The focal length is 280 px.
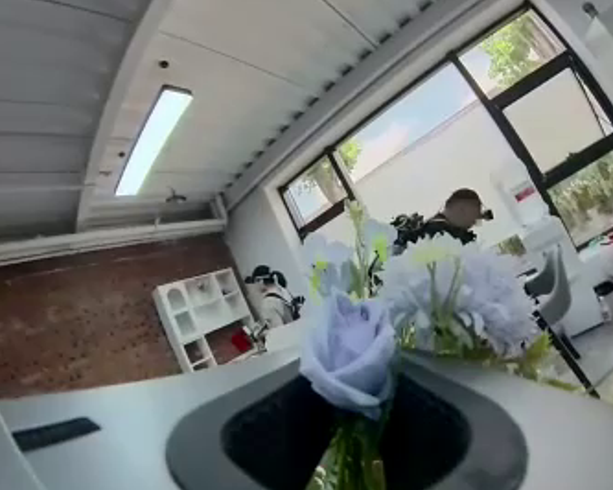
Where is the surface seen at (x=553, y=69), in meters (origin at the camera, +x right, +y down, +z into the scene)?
(2.110, -1.511, 1.540)

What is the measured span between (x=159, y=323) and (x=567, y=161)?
177.83 inches

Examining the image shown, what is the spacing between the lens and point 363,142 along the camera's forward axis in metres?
2.94

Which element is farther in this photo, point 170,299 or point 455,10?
point 170,299

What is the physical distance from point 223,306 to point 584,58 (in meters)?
4.57

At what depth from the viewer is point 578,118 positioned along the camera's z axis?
1.54 m

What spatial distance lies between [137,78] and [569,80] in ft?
11.44

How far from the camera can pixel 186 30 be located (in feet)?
4.67

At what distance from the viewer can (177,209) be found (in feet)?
12.41

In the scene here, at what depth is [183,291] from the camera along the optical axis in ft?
10.53

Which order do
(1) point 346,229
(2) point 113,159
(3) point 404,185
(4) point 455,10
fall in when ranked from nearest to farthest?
(4) point 455,10, (2) point 113,159, (3) point 404,185, (1) point 346,229

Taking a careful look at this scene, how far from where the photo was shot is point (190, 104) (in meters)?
2.08

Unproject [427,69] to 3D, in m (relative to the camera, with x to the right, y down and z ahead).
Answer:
(1.163, -1.745, 2.250)

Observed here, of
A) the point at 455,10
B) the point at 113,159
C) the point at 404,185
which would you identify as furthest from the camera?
the point at 404,185

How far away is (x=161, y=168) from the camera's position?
8.978 feet

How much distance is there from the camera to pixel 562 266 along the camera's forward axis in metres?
1.03

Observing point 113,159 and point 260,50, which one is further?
point 113,159

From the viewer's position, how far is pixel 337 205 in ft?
10.73

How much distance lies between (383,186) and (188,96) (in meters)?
2.09

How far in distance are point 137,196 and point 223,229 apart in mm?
1432

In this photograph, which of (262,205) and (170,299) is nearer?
(170,299)

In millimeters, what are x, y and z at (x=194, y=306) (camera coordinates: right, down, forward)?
(-1320, 730, 3256)

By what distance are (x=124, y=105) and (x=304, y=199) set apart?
2303 millimetres
